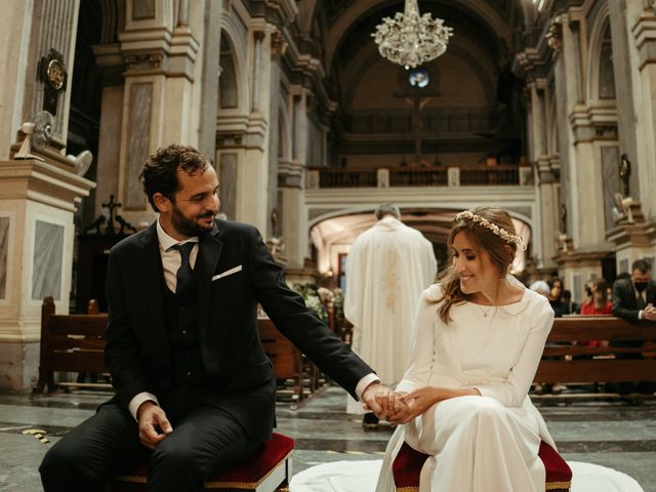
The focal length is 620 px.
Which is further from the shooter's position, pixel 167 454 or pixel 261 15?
pixel 261 15

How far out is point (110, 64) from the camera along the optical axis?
36.1 ft

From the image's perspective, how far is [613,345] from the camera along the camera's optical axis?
7.21 m

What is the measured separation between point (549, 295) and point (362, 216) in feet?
49.6

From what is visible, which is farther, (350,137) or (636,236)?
(350,137)

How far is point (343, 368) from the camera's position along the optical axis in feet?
7.29

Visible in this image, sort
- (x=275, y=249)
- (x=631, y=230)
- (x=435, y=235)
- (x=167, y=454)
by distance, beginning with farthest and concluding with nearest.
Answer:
(x=435, y=235) > (x=275, y=249) > (x=631, y=230) > (x=167, y=454)

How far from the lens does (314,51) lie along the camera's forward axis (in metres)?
22.0

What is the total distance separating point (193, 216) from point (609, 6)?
39.1 ft

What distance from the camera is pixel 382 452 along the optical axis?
431 centimetres

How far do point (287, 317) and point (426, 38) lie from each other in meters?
13.2

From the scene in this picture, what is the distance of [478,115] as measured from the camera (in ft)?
100

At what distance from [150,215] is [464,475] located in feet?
29.7

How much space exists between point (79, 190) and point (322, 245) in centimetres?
1857

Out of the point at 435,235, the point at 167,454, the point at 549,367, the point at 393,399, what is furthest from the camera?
the point at 435,235

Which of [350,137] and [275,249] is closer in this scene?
[275,249]

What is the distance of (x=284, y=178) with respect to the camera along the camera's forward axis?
20719 mm

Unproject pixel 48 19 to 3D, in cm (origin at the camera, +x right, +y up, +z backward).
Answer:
(-321, 259, -714)

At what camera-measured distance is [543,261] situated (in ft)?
63.3

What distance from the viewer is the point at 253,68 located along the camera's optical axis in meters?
16.2

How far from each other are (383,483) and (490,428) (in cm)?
54

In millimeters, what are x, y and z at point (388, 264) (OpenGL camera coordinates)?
(586, -182, -5973)

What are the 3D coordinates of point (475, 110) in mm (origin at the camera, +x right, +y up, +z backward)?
(7240, 6685, -30609)
